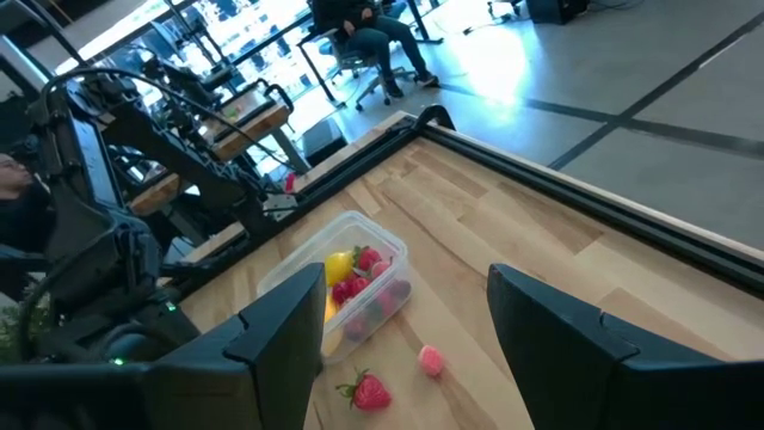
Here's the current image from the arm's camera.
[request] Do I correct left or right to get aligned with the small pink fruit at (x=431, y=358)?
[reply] Relative to the end effector, the small pink fruit at (x=431, y=358) falls on the right.
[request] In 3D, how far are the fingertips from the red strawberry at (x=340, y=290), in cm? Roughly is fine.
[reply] The red strawberry at (x=340, y=290) is located 38 centimetres from the end effector's fingertips.
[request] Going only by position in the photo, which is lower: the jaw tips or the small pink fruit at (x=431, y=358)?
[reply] The small pink fruit at (x=431, y=358) is lower in the photo.
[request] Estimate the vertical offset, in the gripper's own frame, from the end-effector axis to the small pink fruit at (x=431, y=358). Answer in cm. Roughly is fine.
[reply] The up/down move of the end effector in its own frame that lines it up with the small pink fruit at (x=431, y=358) is 20 centimetres down.
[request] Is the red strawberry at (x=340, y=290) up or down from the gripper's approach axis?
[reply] To aim directly at the red strawberry at (x=340, y=290), the end effector must shift, in its own frame, down.
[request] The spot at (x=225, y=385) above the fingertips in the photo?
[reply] No.
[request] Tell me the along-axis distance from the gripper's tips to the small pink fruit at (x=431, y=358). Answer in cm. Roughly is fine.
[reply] The forward offset of the small pink fruit at (x=431, y=358) from the gripper's fingertips along the gripper's pointing direction is 20 centimetres.
